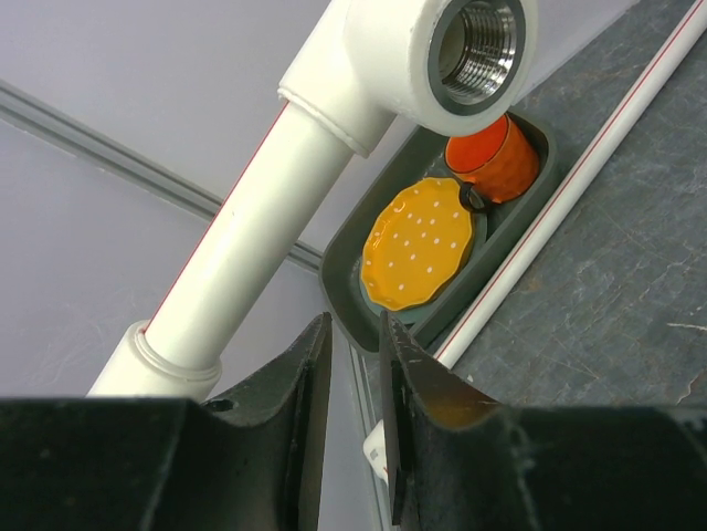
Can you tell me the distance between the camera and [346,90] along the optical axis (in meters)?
0.113

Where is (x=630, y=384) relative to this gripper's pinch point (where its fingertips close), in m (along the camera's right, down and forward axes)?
(0.239, 0.084, 0.227)

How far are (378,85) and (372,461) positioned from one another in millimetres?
492

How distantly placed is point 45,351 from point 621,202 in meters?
0.586

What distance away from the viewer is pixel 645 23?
0.505 metres

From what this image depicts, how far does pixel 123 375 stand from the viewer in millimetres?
130

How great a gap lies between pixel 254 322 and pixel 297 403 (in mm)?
564

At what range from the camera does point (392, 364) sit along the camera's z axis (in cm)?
9.9

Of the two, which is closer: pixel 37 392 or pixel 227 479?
pixel 227 479

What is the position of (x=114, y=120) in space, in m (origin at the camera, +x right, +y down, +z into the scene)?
(-0.320, -0.192, 0.557)

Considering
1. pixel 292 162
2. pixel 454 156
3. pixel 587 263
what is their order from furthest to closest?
pixel 454 156, pixel 587 263, pixel 292 162

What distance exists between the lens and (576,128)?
51.8 centimetres

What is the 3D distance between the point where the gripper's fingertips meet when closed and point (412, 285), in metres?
0.427

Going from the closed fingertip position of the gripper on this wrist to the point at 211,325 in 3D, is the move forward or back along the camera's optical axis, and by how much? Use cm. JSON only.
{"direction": "back", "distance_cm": 1.9}

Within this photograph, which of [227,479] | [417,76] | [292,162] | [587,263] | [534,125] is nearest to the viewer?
[227,479]

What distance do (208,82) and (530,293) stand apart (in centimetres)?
46.9

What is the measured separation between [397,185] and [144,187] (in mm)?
365

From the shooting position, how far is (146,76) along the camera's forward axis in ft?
1.731

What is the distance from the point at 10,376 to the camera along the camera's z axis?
37.2 cm

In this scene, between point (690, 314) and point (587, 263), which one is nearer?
point (690, 314)

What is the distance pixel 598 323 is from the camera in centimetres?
41.5

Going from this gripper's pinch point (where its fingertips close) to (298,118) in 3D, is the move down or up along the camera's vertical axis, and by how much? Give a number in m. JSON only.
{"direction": "up", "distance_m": 0.060}

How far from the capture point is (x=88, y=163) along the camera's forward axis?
0.559m

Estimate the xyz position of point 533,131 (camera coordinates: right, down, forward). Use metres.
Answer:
(0.199, -0.157, 0.494)

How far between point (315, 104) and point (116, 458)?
102mm

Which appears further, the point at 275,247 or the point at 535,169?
the point at 535,169

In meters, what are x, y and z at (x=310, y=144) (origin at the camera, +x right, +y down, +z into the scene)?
(-0.014, -0.034, 0.120)
